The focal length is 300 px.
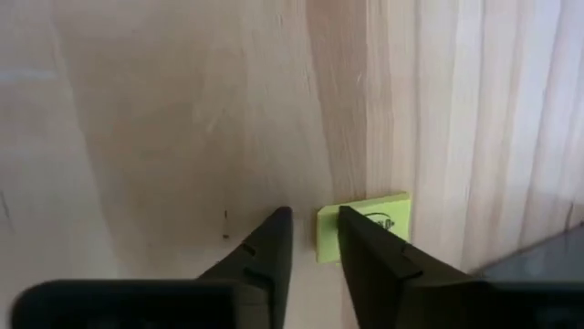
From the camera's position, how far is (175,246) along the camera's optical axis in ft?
0.296

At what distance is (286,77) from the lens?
93 mm

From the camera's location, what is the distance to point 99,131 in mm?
75

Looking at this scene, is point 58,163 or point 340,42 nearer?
point 58,163

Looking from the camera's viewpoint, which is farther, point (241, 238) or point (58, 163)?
point (241, 238)

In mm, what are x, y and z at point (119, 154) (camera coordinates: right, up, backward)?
(-45, 3, -78)

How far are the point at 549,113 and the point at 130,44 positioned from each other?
19.8cm

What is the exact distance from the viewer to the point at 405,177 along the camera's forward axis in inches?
4.87

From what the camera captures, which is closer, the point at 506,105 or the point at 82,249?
the point at 82,249

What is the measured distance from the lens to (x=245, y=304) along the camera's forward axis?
3.8 centimetres

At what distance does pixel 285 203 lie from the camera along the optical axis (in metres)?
0.103

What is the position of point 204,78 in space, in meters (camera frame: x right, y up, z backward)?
(-0.024, 0.025, -0.083)

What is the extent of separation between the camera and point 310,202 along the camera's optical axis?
0.107 metres

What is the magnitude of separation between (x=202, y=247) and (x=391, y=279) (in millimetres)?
58

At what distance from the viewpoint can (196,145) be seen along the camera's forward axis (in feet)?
0.282

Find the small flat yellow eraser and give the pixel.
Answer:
(328, 236)

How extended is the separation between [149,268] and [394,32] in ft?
0.371

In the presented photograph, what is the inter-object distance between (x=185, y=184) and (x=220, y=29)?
45mm
